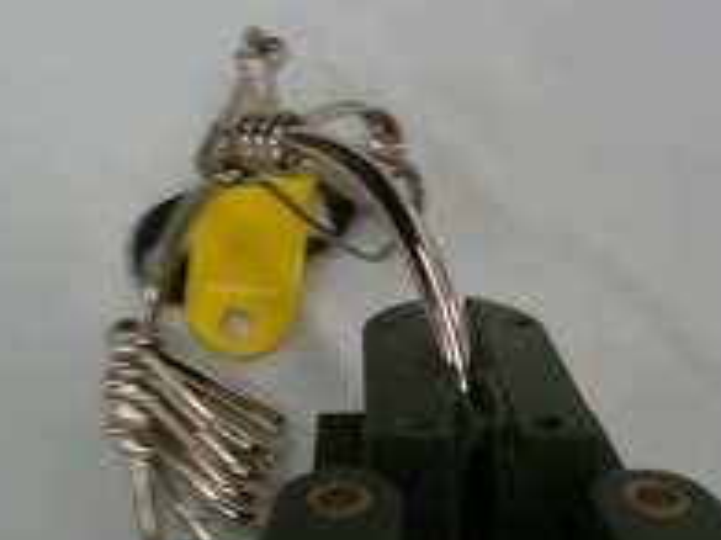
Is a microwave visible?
No.
Camera distance of the yellow tag? Answer in a sentence.
From where the picture was taken, the yellow tag is about 15.4 cm away.
